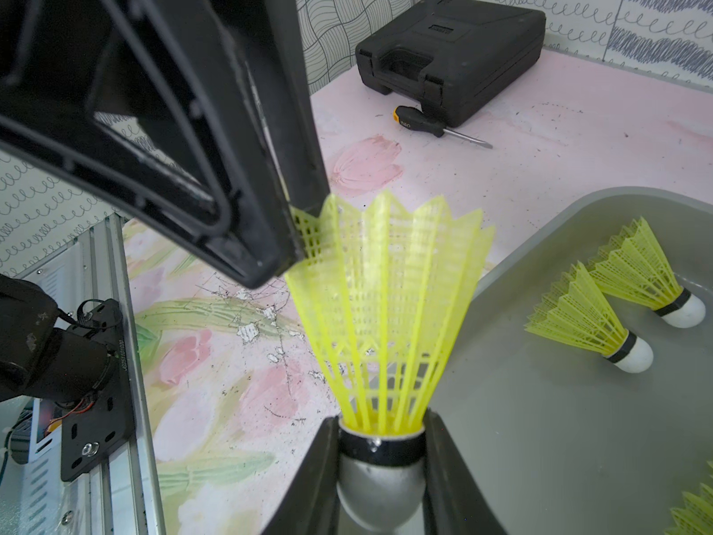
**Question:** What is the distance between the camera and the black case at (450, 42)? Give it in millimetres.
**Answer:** About 410mm

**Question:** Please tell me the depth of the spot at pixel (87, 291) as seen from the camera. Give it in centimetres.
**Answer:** About 48cm

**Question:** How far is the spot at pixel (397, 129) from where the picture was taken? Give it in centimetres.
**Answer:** About 45cm

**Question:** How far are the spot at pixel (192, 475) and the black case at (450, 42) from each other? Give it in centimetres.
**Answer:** About 57cm

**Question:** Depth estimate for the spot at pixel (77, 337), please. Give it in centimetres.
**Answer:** About 35cm

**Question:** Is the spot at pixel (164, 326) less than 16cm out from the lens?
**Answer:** No

